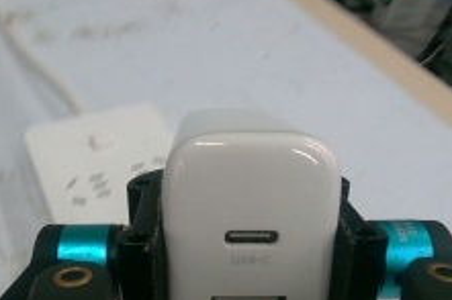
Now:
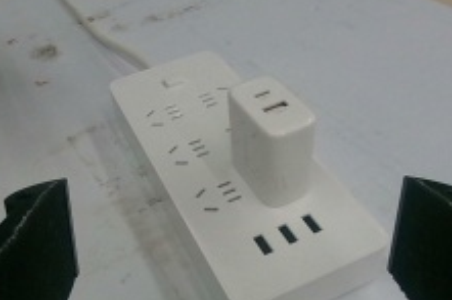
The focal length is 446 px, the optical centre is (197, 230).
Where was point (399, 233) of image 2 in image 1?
on the gripper
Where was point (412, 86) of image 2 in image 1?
[352, 174]
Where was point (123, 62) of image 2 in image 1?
[45, 86]
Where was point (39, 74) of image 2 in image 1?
out of view
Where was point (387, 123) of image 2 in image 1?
hidden
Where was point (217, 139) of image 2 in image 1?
hidden
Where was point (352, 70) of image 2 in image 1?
hidden
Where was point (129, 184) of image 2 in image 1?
hidden
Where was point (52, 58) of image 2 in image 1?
out of view
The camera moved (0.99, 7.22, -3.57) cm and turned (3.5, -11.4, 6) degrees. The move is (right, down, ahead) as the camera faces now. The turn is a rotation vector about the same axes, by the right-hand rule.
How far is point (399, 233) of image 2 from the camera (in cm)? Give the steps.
Same point in image 1: it moves with the camera, so can't triangulate
Depth by eye ≈ 11.3 cm
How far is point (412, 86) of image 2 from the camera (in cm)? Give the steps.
Same point in image 1: (352, 174)
Lens distortion: small
Without the rotation = (352, 174) rotated by (-3.5, 11.4, -6) degrees = (452, 175)
Shift in y = 175 − 86 = 89 px
Pixels from centre = 175 − 230 = -55 px
Depth = (focal length × move down − pixels from centre × move ahead) / shift = (446 × 7.22 − (-55) × (-3.57)) / 89 = (3220.12 − 196.35) / 89 = 3023.77 / 89 = 34.0 cm
